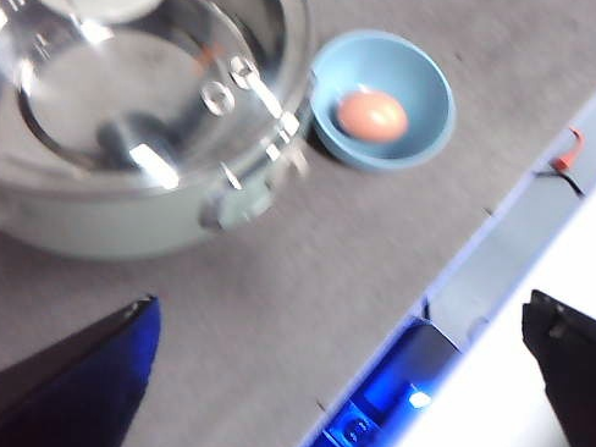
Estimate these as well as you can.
Prompt: Would nudging the camera rightward bring the lid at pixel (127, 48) closer to the middle of the view?
Response: no

Prompt: If a grasp were aimed at the exact centre of this view, on which side of the lid would the gripper close, left or right?
Response: right

